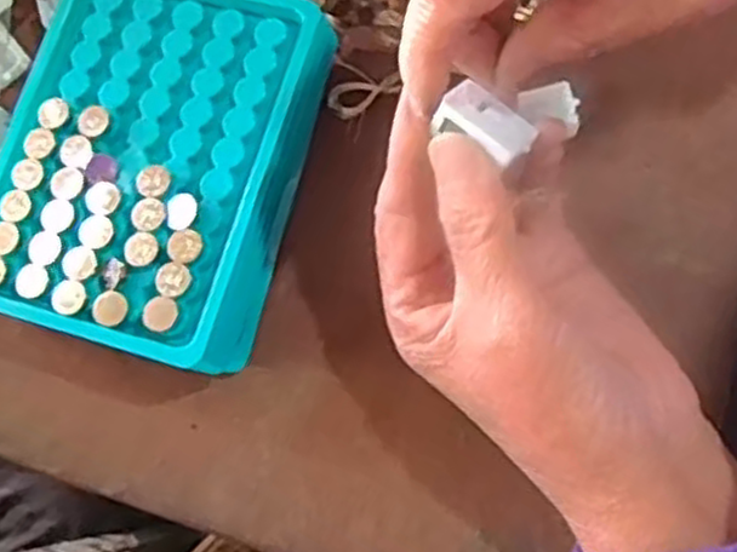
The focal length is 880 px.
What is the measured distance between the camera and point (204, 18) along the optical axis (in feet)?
1.01

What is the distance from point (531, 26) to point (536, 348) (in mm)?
86

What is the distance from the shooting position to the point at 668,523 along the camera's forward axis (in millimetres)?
248

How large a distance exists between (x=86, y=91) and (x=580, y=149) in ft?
0.58

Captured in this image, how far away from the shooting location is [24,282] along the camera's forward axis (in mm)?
291

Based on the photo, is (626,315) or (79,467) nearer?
(626,315)

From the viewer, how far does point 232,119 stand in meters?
0.30

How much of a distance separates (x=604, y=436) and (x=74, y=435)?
0.19 m

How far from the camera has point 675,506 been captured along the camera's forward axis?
0.25 meters

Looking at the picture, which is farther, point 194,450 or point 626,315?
point 194,450

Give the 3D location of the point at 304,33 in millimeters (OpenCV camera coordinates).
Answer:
(-22, -84, 300)

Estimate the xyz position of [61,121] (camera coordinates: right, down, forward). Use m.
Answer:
(-0.107, -0.054, 0.301)

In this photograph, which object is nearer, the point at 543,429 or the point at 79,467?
the point at 543,429

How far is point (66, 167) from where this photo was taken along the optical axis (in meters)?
0.30

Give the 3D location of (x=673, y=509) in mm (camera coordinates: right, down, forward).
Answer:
(84, 64, 249)

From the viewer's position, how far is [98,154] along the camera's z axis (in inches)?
11.73

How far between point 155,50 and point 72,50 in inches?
1.25

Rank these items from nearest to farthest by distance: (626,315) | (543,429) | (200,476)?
(543,429) → (626,315) → (200,476)

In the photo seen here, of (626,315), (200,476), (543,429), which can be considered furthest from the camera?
(200,476)

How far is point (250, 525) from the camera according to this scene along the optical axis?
0.31 meters

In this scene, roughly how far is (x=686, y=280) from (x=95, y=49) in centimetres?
22.3

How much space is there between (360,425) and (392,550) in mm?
42

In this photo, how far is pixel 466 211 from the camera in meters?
0.25
